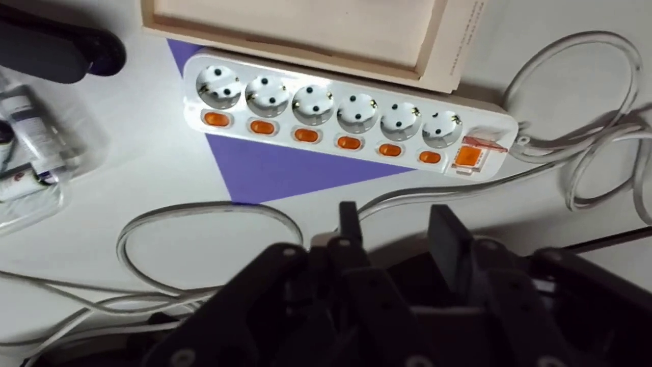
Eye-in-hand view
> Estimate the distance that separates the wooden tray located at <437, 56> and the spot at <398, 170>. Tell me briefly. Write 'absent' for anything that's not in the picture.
About 13.5 centimetres.
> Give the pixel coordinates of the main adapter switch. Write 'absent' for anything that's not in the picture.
<467, 156>
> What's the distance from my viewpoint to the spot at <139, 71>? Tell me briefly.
35.9 centimetres, roughly.
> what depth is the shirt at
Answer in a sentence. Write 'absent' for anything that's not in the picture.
absent
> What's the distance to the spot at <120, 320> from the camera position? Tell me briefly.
Somewhere near 52.6 centimetres.
